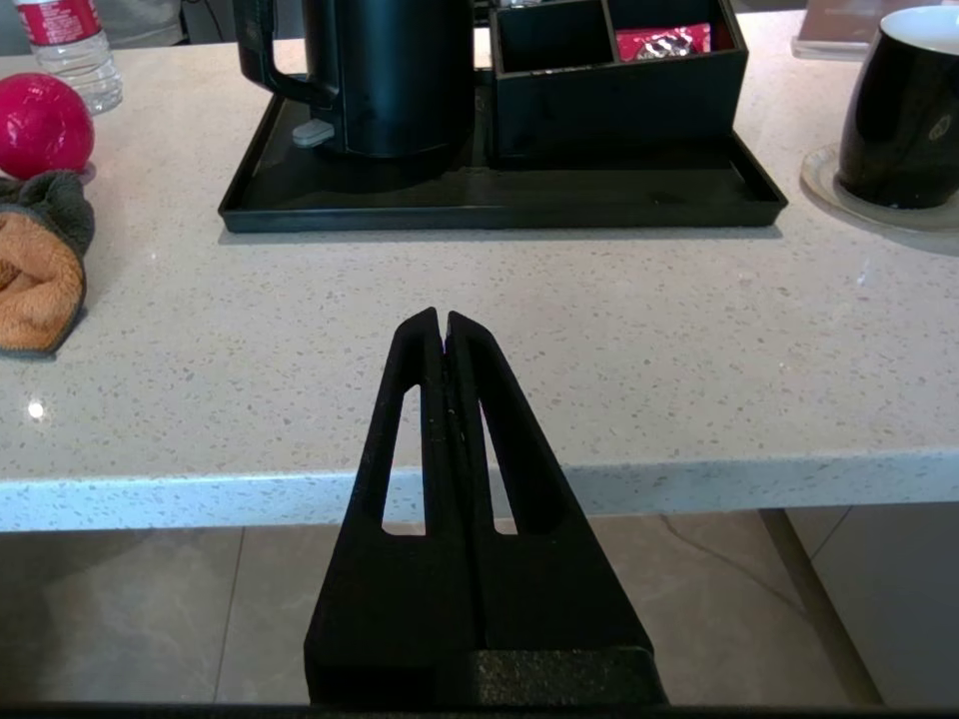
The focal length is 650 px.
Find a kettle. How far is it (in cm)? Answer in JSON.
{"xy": [388, 86], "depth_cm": 47.9}
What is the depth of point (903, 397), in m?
0.319
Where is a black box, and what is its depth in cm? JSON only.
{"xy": [582, 103], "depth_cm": 47.2}
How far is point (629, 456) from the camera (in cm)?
30.4
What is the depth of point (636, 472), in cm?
30.4
